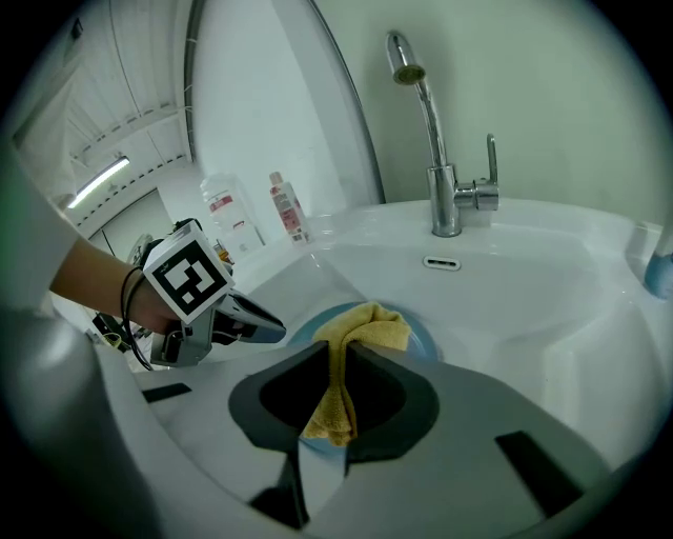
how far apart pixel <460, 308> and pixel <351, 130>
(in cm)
~54 centimeters.
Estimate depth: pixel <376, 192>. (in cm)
~50 centimeters.
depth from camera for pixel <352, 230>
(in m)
~0.38 meters.
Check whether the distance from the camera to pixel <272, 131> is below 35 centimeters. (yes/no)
No.
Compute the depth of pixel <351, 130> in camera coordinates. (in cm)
~40 centimeters.
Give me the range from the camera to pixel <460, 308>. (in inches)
~8 inches.
